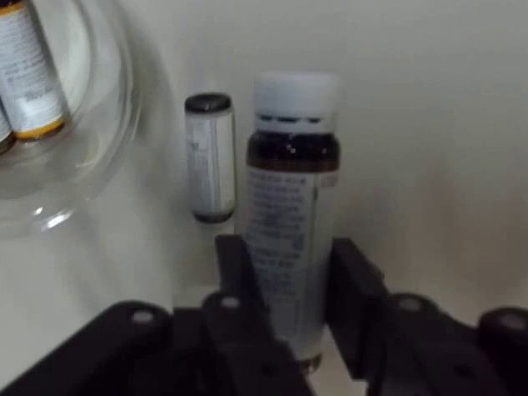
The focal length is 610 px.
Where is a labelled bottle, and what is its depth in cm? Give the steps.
Location: (294, 149)
Endpoints: (246, 217), (333, 223)
Size in the image = sqrt((333 - 246)^2 + (223 - 217)^2) = 87 px
True size: about 2.2 cm
Distance = focal length * true size / size in the image = 610 * 2.2 / 87 = 15.4 cm
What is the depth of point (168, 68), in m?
0.306
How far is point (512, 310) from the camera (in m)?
0.124
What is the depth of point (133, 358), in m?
0.109
